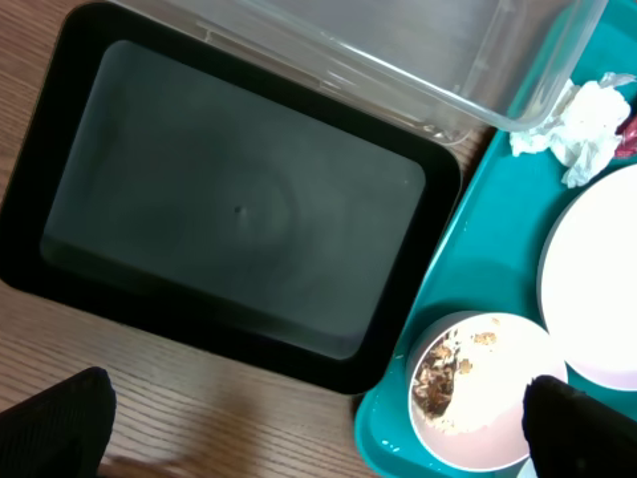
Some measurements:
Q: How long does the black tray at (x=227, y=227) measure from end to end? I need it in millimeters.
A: approx. 280 millimeters
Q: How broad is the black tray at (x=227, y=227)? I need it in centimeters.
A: approx. 19.6 centimeters
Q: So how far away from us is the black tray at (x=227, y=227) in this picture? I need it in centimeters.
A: approx. 31.7 centimeters
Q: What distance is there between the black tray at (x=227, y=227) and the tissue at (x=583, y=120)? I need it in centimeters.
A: approx. 27.1 centimeters
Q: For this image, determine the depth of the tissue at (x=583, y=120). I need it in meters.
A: approx. 0.311 meters
